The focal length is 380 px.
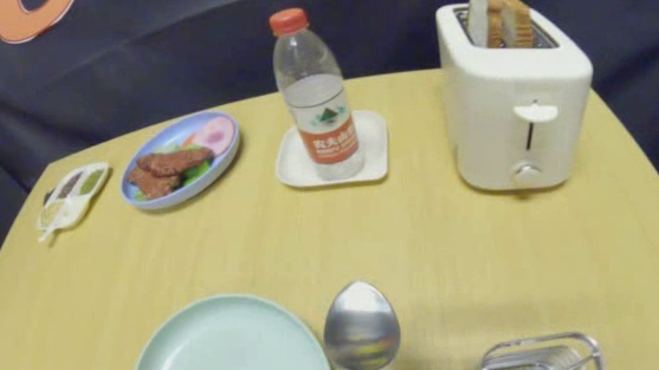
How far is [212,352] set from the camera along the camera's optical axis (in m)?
0.31

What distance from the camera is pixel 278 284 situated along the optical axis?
361 mm

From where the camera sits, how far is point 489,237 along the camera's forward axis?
1.111 feet

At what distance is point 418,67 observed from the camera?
682 mm

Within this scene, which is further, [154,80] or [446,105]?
[154,80]

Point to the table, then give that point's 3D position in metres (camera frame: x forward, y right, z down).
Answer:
(431,232), at (0.361, 0.099, 0.052)

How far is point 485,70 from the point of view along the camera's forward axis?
27.4 centimetres

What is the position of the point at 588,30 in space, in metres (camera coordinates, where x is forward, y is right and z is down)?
(0.545, 0.468, -0.375)

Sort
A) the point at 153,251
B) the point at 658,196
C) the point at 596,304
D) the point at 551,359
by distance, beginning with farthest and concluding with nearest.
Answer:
the point at 153,251 > the point at 658,196 > the point at 596,304 > the point at 551,359

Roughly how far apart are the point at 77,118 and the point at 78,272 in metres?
0.52

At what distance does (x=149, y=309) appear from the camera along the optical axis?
1.236 feet

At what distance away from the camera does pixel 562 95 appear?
0.27 m

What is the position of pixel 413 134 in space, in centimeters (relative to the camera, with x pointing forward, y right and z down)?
(47.6, 10.5, -7.7)

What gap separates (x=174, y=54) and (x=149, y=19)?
10.9cm

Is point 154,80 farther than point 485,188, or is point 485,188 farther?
point 154,80

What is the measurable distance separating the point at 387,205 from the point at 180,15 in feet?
1.88

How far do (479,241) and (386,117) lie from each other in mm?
253

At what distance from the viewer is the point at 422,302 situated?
1.009 ft
